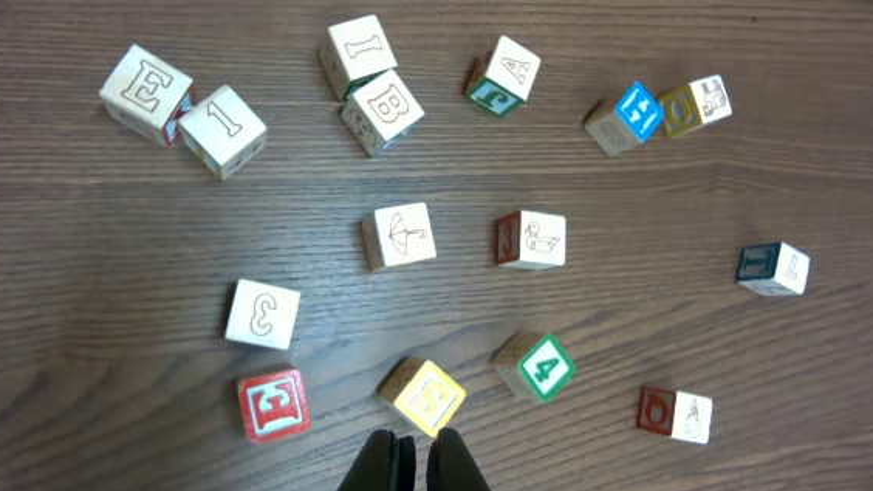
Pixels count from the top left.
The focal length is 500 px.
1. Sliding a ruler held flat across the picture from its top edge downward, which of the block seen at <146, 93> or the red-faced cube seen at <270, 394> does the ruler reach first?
The block
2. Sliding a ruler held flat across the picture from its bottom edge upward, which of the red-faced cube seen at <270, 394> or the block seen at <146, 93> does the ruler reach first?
The red-faced cube
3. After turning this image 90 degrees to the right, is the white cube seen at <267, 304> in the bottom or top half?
Top
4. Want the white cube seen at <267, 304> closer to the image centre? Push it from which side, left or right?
Left
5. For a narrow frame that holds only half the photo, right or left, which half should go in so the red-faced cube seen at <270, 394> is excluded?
Right
